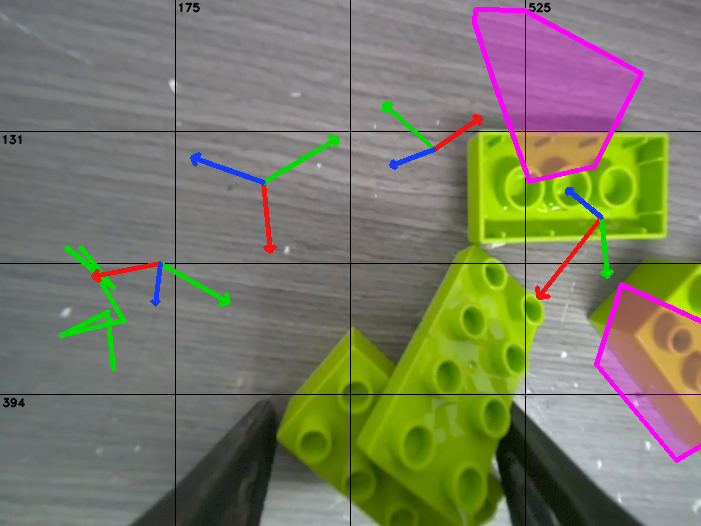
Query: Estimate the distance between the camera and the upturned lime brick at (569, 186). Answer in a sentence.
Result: Its depth is about 9.0 cm.
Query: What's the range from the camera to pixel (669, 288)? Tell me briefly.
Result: Close to 8.4 cm.
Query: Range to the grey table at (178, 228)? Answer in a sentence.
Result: The depth is 9.8 cm.
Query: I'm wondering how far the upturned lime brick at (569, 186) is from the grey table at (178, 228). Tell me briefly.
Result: About 12.7 cm apart.
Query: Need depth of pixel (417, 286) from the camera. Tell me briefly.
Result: Roughly 10.0 cm.
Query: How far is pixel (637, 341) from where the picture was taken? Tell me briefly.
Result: 8.4 cm from the camera.
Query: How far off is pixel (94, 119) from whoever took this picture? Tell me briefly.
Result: 9.6 cm, roughly.
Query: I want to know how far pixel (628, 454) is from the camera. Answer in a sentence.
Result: It's roughly 10.5 cm from the lens.
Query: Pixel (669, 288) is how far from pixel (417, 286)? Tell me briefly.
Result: Best guess: 8.0 cm.
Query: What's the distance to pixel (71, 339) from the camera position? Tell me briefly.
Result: Close to 10.1 cm.
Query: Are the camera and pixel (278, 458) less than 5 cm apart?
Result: nope
